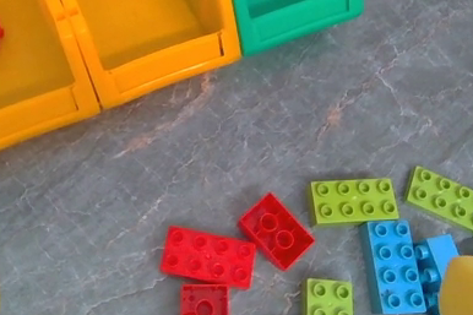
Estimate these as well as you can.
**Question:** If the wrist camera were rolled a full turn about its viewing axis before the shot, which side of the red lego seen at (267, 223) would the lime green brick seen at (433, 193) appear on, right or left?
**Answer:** Right

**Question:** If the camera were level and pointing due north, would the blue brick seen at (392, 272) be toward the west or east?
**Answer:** East

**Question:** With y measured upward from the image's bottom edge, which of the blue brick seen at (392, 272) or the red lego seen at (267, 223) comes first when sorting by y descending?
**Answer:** The red lego

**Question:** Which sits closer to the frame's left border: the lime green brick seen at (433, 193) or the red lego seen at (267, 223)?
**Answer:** The red lego

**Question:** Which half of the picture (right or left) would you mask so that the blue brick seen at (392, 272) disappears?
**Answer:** Right

